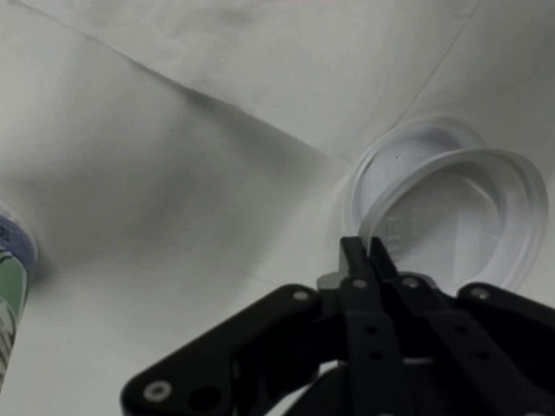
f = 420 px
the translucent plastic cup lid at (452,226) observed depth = 8.1 inches
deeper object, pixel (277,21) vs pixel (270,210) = Pixel (270,210)
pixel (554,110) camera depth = 9.3 inches
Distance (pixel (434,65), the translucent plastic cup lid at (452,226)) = 3.2 inches
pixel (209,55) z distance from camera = 7.2 inches
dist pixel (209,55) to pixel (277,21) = 1.3 inches
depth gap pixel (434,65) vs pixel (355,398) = 5.3 inches
